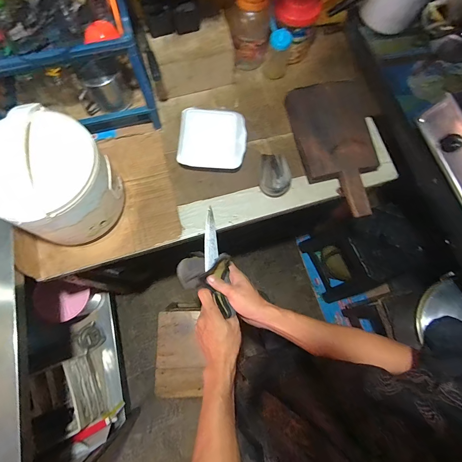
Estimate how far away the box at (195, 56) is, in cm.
88.6
